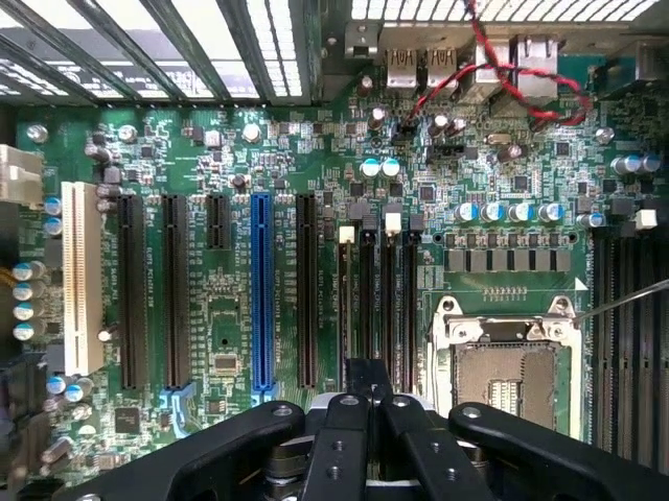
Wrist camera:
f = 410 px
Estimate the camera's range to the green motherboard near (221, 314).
19.7 centimetres
